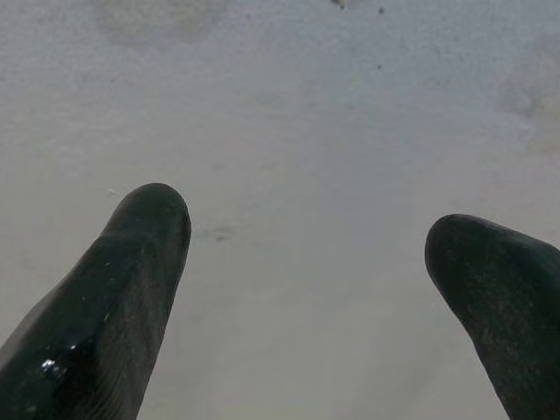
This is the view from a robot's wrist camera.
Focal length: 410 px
* **front-most of point (516, 140), point (120, 96):** Point (120, 96).
* **point (302, 182) / point (120, 96) distance:** 141 millimeters.
* **nearer item, point (212, 51) vs point (302, 182):** Point (212, 51).
* **point (70, 165) z distance from camera:** 278 millimeters.
